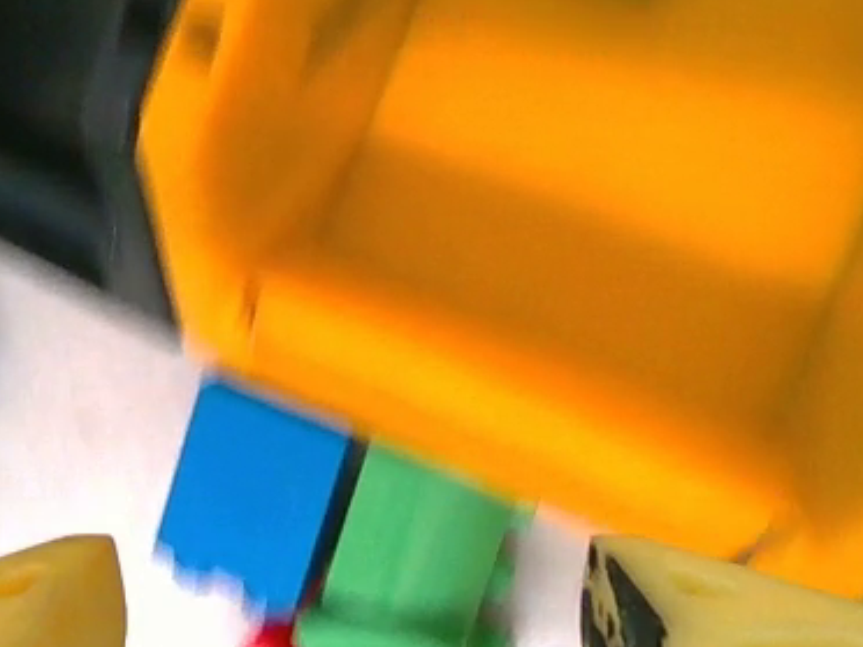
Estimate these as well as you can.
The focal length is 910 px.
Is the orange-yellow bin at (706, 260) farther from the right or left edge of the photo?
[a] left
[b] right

[a] left

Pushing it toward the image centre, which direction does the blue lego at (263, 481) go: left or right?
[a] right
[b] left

[a] right

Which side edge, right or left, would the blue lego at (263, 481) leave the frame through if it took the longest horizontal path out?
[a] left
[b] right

[b] right

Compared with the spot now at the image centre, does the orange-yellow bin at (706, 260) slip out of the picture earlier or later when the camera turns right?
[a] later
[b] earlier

[a] later

